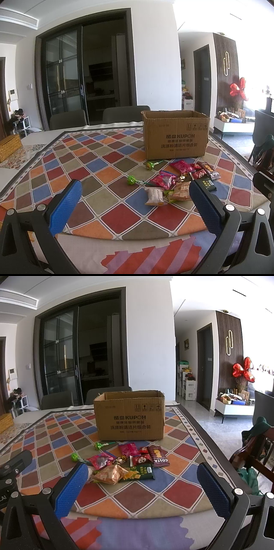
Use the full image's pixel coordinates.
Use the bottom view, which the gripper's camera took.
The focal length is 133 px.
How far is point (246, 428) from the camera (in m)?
1.986
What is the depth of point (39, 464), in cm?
33.0
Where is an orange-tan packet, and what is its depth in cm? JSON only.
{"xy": [109, 474], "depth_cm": 26.8}
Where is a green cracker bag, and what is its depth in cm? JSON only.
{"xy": [138, 472], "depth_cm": 31.1}
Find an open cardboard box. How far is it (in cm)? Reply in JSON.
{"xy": [130, 416], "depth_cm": 42.5}
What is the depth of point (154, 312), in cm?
124.3
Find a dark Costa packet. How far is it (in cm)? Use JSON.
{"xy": [159, 458], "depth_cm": 35.7}
